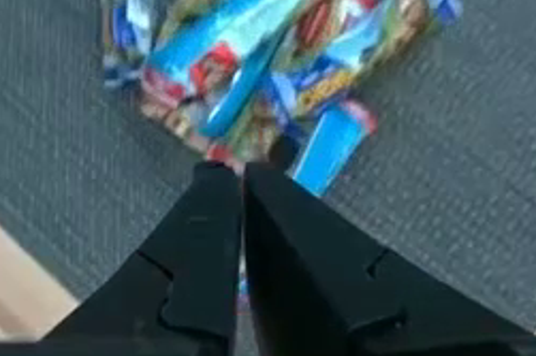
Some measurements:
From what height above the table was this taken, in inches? 16.1
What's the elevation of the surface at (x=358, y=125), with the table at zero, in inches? 0.9
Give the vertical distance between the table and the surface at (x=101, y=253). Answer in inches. 0.0
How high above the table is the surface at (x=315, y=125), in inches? 1.4
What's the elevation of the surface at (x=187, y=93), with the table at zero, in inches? 1.7
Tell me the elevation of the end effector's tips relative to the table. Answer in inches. 11.7
